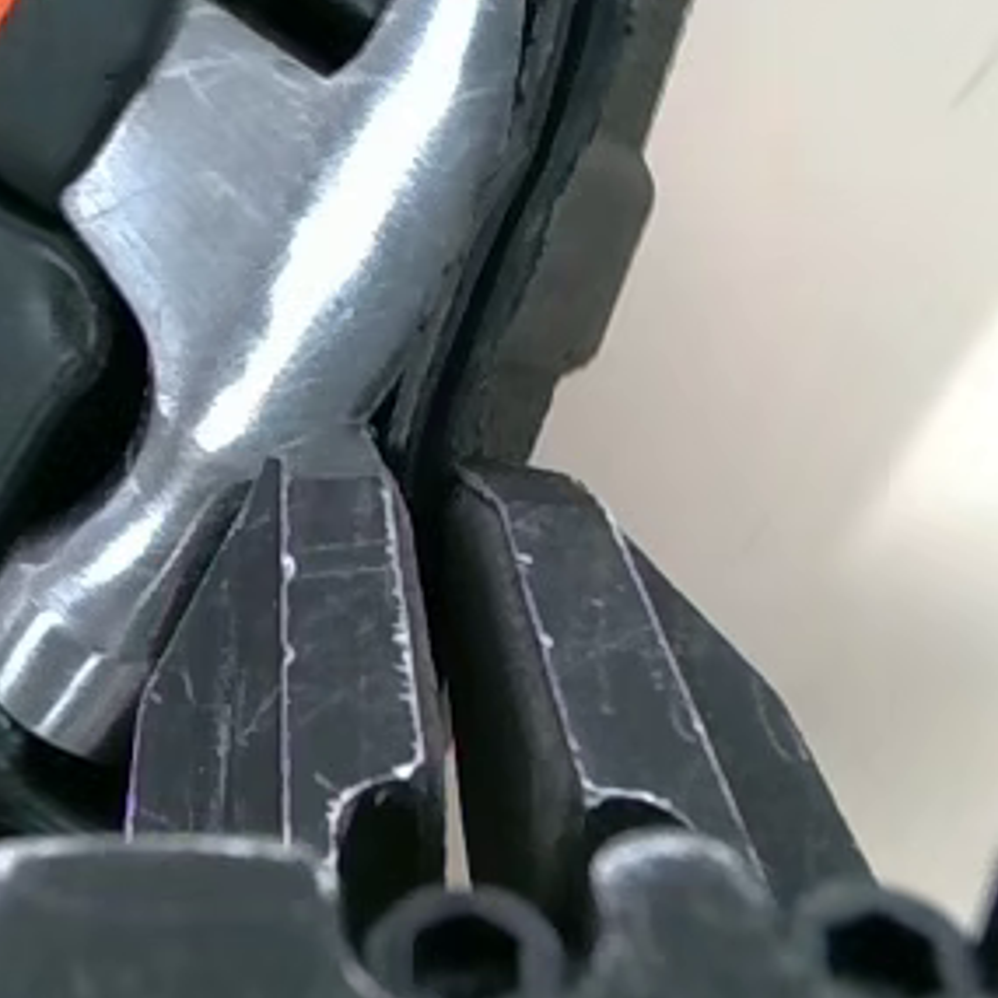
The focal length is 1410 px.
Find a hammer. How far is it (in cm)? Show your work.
Position in the image: (278, 208)
Opposite edges: (138, 95), (448, 286)
Size in the image = sqrt((448 - 138)**2 + (286 - 95)**2) = 364 px
Real size ~ 2.3 cm
Depth = focal length * real size / size in the image = 1410 * 2.3 / 364 = 8.9 cm
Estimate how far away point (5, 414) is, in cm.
9.7
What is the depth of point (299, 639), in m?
0.06
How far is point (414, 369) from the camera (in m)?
0.09
